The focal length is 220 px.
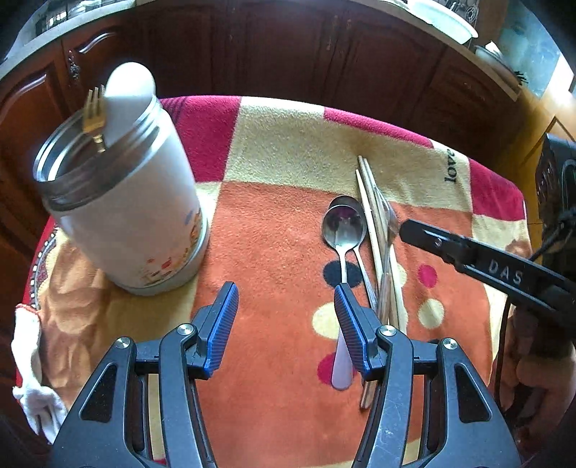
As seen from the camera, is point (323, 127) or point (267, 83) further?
point (267, 83)

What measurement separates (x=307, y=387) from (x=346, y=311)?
0.09 m

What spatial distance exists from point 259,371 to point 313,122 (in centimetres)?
24.3

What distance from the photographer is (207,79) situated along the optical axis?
0.71 metres

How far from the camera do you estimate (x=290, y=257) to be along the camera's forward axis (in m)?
0.19

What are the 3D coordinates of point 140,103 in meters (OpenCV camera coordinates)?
(-0.067, -0.062, 0.074)

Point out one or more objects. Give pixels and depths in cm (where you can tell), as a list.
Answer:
- white canister [133, 223]: 9.2 cm
- steel spoon [342, 230]: 20.5 cm
- white rag [28, 378]
- white spoon [127, 97]
- gold fork [94, 115]

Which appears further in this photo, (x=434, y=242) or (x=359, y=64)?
(x=359, y=64)

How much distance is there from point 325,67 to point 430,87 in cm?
44.8

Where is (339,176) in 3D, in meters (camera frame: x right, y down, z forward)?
(0.059, -0.063, 0.229)

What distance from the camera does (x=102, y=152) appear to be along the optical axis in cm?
6.1

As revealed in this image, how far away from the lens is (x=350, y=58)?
60.3 cm

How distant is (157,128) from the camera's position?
0.09 m

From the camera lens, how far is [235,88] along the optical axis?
2.498 ft

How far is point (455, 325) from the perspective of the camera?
0.566 ft

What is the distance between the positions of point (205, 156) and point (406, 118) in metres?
0.95

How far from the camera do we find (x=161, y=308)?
0.493ft
